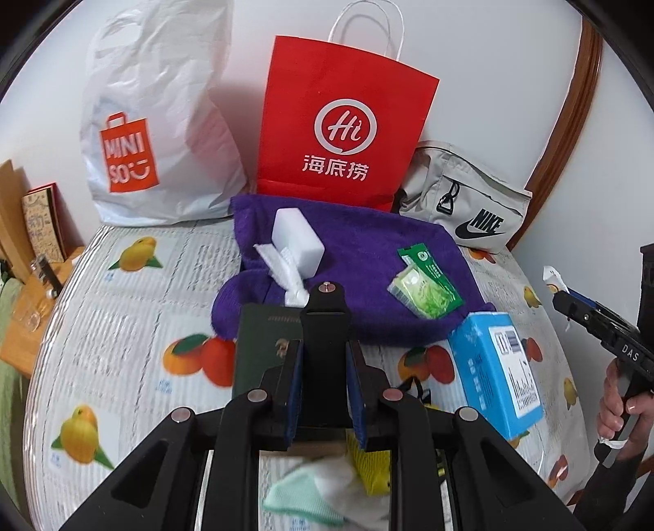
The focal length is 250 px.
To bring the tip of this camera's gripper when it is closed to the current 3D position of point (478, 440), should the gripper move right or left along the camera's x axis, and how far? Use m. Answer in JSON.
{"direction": "right", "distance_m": 0.045}

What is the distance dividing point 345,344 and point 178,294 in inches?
8.73

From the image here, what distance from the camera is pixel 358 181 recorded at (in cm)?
36.0

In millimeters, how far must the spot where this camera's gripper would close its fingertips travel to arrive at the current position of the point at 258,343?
67

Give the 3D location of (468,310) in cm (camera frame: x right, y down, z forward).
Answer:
(21.2, 3.9, 32.0)

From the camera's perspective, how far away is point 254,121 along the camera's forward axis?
13.97 inches

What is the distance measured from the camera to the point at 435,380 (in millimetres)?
257

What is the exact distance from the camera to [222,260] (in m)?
0.299

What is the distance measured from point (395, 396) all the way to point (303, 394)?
5.3cm

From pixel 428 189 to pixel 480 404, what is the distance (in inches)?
13.93

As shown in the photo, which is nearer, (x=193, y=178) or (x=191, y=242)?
(x=193, y=178)

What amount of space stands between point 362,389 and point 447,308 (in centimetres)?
27.9

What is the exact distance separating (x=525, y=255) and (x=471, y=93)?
50.5 cm

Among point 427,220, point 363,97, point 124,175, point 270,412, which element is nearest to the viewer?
point 270,412

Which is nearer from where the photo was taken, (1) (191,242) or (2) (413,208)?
(1) (191,242)

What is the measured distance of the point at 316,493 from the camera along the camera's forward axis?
0.142m

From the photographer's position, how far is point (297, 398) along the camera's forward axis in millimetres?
89

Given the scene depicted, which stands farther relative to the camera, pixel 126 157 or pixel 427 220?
pixel 427 220

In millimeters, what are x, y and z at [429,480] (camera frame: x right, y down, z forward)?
(26, 47, 43)

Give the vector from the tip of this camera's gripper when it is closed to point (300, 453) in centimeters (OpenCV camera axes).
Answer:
(-1.4, 7.5, 0.5)

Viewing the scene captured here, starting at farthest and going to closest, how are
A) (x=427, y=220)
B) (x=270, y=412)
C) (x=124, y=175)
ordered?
(x=427, y=220), (x=124, y=175), (x=270, y=412)

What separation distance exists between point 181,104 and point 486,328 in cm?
41.5

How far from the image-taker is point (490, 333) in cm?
24.1

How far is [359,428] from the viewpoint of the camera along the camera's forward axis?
0.074 metres

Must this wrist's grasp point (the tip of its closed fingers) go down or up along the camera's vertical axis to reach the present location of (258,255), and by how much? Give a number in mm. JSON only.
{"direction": "up", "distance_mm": 65}

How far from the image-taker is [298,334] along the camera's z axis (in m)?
0.189

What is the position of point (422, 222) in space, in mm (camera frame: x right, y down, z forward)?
(175, -108, 407)
